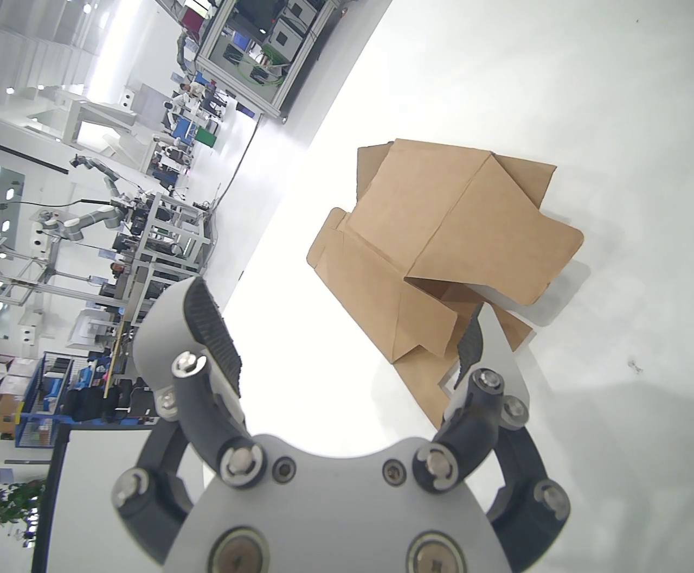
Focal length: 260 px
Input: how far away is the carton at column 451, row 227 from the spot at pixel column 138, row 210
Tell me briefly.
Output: Straight line: 409.3 centimetres.
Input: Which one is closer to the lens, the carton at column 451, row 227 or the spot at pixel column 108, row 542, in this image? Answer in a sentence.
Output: The carton at column 451, row 227 is nearer the lens.
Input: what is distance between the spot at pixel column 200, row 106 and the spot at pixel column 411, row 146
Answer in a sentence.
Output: It comes to 834.1 centimetres.
